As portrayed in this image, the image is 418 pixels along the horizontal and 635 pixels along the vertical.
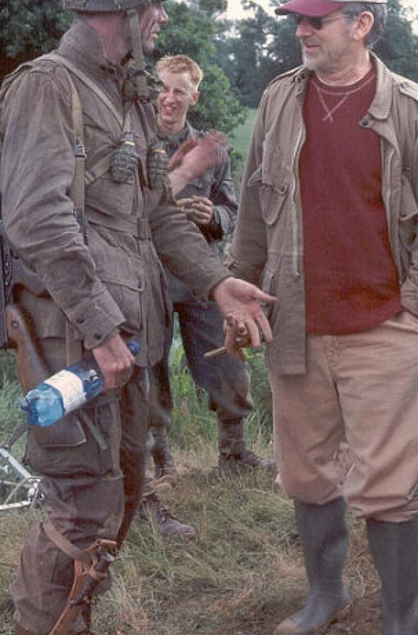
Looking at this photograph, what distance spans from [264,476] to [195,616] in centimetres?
155

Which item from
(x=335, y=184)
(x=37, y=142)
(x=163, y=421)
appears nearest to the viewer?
(x=37, y=142)

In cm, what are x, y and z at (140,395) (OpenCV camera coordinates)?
(-23, 26, 349)

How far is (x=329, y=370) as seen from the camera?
3.64 meters

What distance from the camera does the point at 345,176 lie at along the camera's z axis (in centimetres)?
351

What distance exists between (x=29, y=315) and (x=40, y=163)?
1.67 feet

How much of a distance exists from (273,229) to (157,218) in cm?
43

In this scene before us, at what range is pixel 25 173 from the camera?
9.77ft

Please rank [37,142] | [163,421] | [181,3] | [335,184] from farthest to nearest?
1. [181,3]
2. [163,421]
3. [335,184]
4. [37,142]

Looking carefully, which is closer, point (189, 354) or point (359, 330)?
point (359, 330)

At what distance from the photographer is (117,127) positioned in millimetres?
3303

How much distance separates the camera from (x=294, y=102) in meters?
3.62

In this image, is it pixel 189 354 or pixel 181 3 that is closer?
pixel 189 354

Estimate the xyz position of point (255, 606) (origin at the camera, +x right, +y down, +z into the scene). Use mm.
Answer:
(187, 1152, 4133)

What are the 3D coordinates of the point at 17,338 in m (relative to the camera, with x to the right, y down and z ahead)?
(-0.60, 0.07, 3.21)

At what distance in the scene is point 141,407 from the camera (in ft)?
11.5

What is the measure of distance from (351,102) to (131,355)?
1.19 m

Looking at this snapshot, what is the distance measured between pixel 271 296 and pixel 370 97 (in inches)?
30.8

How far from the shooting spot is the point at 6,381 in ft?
22.5

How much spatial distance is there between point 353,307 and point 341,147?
555 millimetres

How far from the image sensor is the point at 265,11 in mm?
11689

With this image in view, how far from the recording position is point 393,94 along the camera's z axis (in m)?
3.49

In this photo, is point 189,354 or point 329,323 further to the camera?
point 189,354
